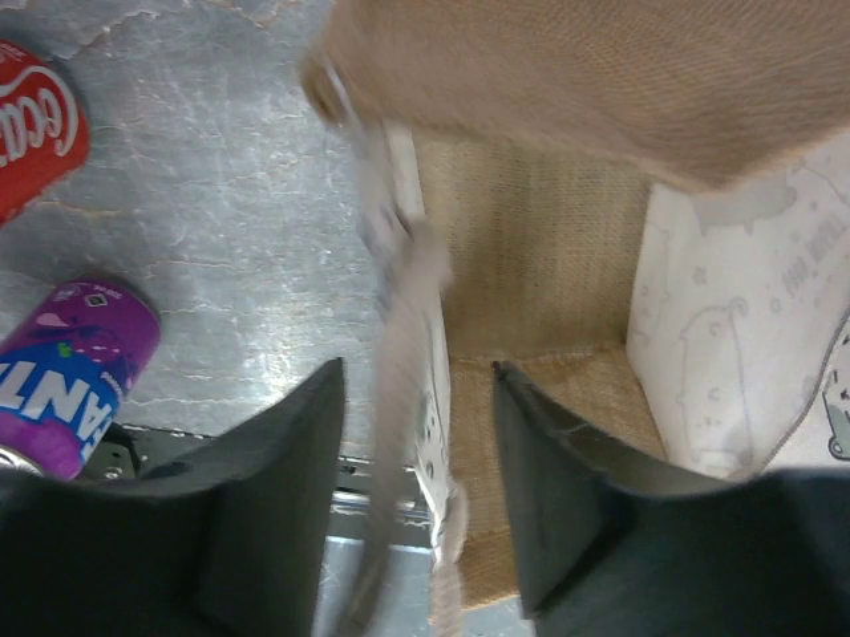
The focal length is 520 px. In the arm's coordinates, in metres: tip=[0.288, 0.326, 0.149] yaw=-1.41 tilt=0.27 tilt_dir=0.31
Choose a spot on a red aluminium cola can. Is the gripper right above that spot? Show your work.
Red aluminium cola can: pixel (45, 140)
Spot straight below the gripper: (431, 195)
Error right in the picture ≈ -0.158 m
Error up in the picture ≈ 0.038 m
Picture right, in the arm's axes = (cos(yaw), sin(yaw)) = (cos(-1.41), sin(-1.41)) = (0.160, -0.987)
Picture up, in the arm's axes = (-sin(yaw), cos(yaw)) = (0.987, 0.160)
Move = error right · picture right + error up · picture up = -0.158 · (0.160, -0.987) + 0.038 · (0.987, 0.160) = (0.012, 0.162) m
Target = tip + move = (0.288, 0.326) + (0.012, 0.162) = (0.300, 0.488) m
Length of the move = √(0.012² + 0.162²) = 0.162 m
Lined up (within 0.02 m)? 0.162 ≥ 0.02, so no
